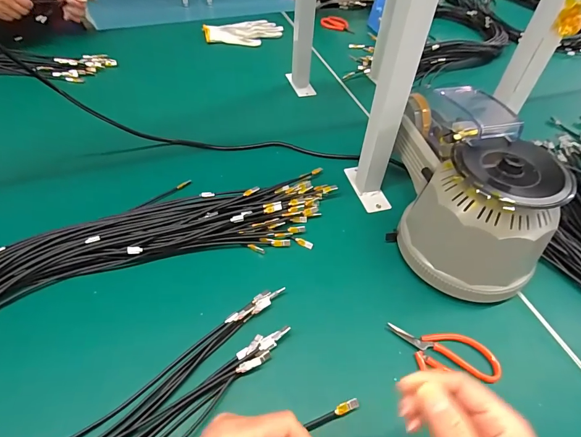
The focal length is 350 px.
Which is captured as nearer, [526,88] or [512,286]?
[512,286]

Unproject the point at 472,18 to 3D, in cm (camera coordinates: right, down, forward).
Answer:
(54.0, -59.2, 103.8)

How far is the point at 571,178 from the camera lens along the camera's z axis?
34.9cm

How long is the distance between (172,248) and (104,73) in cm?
55.9

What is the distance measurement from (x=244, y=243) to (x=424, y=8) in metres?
0.333

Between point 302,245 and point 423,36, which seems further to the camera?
point 302,245

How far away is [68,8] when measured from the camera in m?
0.863

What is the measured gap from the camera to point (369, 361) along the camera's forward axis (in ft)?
1.198

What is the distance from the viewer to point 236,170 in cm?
57.3

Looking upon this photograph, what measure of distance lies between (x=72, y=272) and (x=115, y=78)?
521 millimetres

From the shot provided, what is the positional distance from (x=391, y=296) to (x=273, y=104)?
0.491 metres

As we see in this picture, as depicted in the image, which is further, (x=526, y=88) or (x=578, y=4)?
(x=526, y=88)

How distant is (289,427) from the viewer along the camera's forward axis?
23.4 centimetres

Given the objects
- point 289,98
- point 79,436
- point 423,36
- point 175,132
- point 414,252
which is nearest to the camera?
point 79,436

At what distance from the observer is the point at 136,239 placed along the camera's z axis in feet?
1.442

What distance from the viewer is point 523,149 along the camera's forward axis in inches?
15.12

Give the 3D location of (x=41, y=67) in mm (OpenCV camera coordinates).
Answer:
(-543, -329, 769)

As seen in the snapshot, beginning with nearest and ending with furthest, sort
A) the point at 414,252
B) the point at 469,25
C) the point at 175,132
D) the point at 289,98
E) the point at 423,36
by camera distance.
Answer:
the point at 423,36 < the point at 414,252 < the point at 175,132 < the point at 289,98 < the point at 469,25

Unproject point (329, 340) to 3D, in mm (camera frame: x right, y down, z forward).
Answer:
(43, 134, 383)

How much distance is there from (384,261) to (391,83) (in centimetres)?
21.5

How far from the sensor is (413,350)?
0.372 m

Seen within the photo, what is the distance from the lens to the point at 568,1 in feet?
1.272

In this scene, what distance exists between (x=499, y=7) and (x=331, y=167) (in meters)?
1.042
